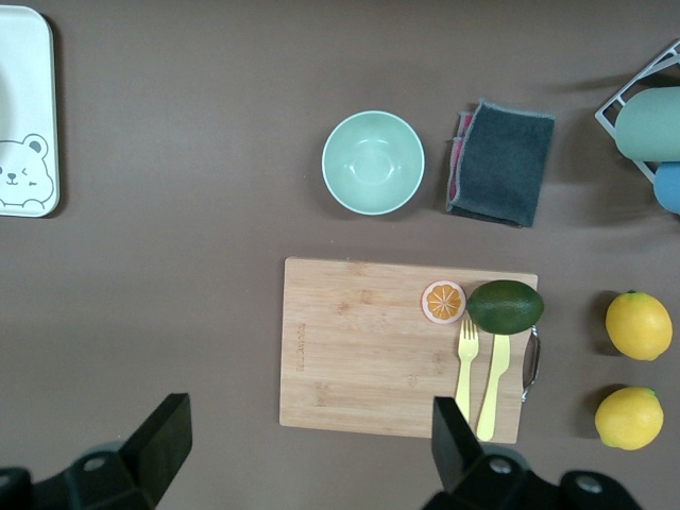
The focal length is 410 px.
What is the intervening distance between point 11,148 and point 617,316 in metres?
0.823

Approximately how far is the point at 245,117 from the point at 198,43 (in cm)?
11.2

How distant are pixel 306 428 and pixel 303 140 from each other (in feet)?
1.308

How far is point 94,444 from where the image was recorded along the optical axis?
60.8cm

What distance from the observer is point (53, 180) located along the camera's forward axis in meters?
0.554

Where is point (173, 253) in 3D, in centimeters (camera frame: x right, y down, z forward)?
(-23.2, -0.5, 56.3)

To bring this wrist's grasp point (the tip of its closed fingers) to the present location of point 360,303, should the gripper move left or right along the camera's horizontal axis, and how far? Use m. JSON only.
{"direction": "right", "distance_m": 0.035}

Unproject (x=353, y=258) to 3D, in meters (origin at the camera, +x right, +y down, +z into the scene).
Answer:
(0.014, 0.003, 0.550)

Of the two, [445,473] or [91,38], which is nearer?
[445,473]

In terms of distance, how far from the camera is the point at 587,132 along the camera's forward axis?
1.681ft

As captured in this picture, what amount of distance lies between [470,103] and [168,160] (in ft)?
1.312

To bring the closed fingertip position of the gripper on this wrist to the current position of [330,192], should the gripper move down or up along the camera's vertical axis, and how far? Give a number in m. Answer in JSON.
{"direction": "up", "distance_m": 0.144}

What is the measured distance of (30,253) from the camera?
0.575 meters

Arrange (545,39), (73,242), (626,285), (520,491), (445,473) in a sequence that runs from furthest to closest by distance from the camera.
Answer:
1. (73,242)
2. (626,285)
3. (545,39)
4. (445,473)
5. (520,491)

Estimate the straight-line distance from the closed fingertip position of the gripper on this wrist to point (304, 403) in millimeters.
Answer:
430

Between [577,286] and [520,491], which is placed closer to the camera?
[520,491]

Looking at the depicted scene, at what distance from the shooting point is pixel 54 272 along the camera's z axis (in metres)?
0.576

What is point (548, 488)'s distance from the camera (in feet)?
0.338

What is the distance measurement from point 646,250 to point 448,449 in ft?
1.790

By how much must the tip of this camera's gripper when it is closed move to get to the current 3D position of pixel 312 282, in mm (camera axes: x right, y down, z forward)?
(-28, -26, 380)

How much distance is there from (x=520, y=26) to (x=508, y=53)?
35 mm

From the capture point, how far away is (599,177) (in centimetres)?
51.9

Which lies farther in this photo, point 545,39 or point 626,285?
point 626,285

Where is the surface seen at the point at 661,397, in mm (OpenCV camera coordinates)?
(432, 191, 552)

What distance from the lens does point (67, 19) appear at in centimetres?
52.9

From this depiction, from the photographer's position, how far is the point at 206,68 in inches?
20.78

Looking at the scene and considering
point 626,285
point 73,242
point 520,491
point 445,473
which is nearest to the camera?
point 520,491
